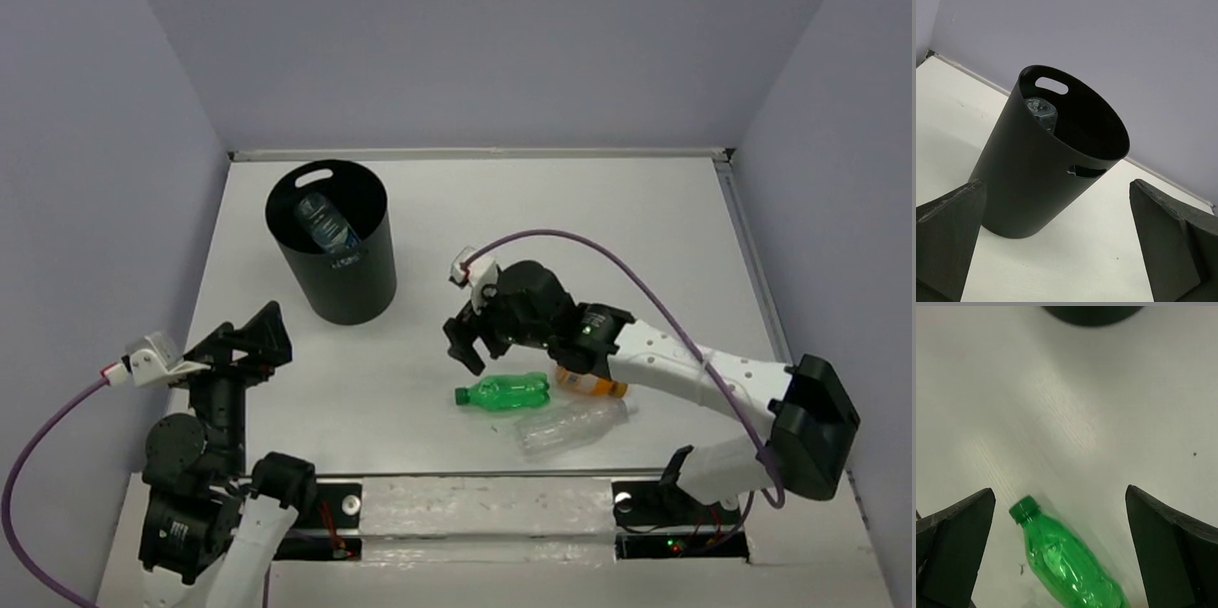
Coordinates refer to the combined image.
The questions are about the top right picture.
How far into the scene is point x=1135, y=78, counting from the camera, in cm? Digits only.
74.9
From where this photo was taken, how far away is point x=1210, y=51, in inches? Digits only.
27.0
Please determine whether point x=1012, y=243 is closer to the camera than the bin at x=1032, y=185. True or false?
False
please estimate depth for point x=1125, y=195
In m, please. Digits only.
0.750
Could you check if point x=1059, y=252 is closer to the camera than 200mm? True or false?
False
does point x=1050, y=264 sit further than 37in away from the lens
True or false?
False
